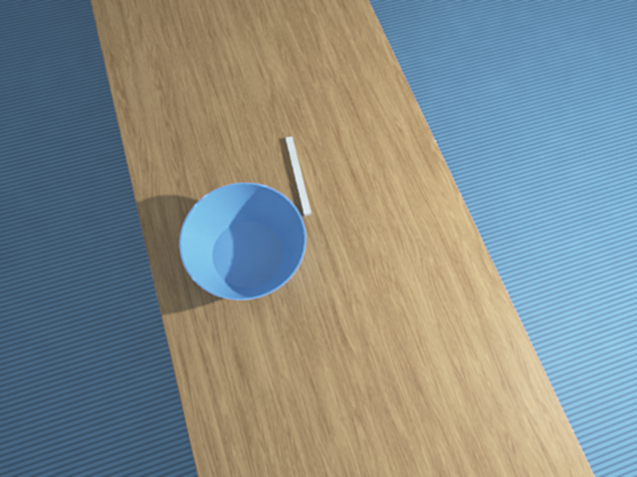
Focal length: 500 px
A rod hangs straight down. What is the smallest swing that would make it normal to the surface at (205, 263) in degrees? 59 degrees
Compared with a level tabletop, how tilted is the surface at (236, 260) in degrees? 0 degrees
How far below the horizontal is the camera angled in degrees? 69 degrees
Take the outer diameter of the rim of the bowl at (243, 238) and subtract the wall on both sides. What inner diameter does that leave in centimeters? 20.7 centimetres
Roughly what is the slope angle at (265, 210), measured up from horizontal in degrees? 60 degrees
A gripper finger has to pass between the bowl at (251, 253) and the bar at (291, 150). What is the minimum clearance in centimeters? 5.3 centimetres
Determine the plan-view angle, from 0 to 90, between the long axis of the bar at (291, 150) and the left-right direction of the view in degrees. 77 degrees
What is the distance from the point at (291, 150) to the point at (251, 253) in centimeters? 22.8 centimetres
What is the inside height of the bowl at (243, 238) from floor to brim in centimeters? 7.6 centimetres
